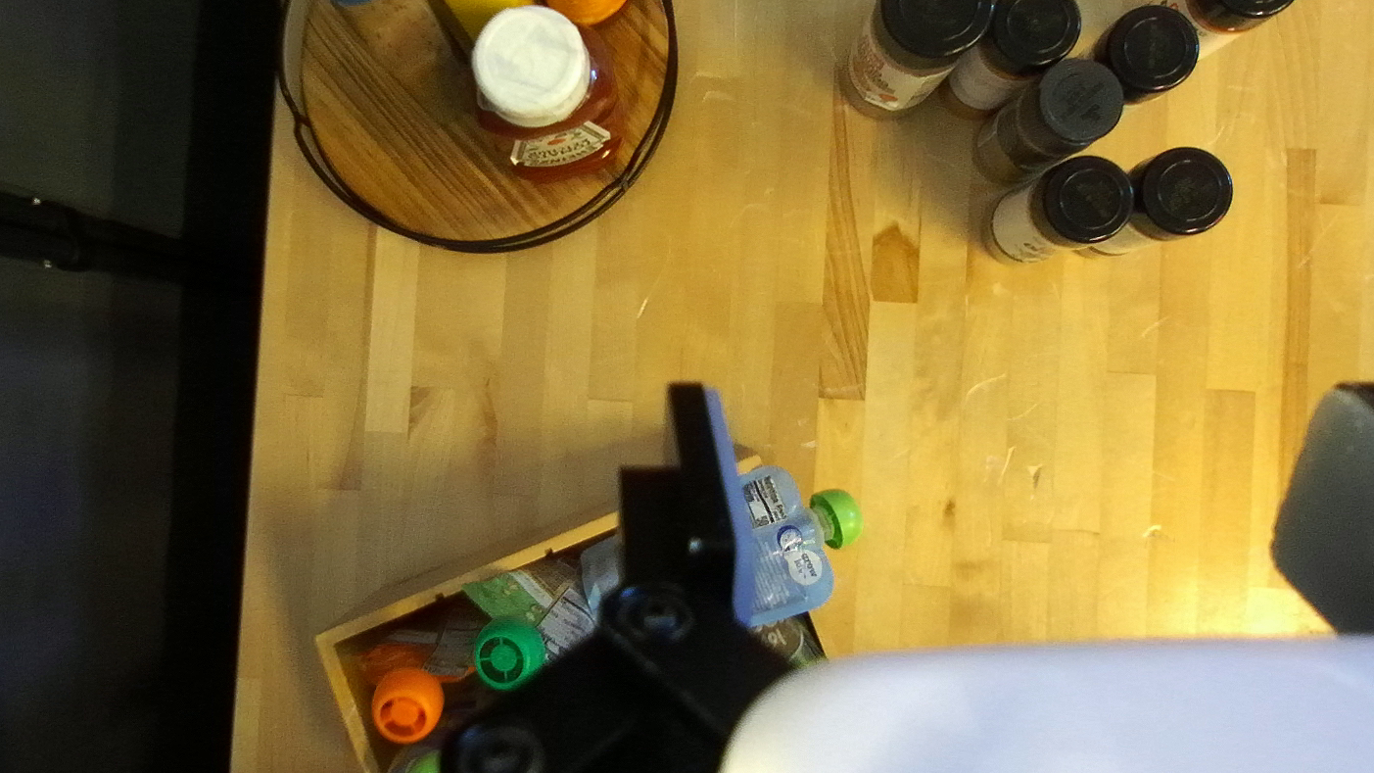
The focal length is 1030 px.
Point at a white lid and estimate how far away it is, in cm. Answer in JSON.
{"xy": [530, 47], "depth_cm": 47.2}
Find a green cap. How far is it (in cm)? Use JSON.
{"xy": [510, 650], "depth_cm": 47.8}
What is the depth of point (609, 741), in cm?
9.8
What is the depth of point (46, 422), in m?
0.700
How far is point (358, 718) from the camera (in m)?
0.526
